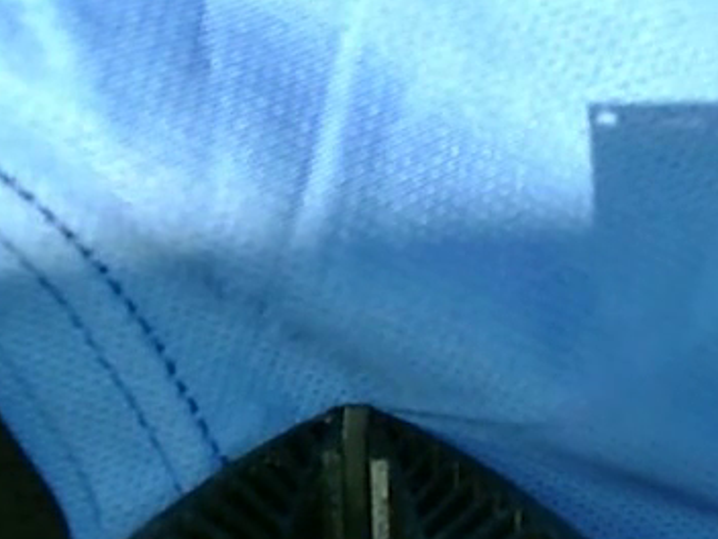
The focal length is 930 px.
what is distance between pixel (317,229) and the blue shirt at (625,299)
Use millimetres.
Approx. 41 mm
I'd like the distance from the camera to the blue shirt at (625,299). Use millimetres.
Approx. 120 mm
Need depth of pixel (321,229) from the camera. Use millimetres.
Approx. 117 mm
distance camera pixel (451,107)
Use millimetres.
Approx. 114 mm
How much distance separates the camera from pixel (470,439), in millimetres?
Approx. 124 mm
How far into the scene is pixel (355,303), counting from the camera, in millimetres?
Approx. 119 mm
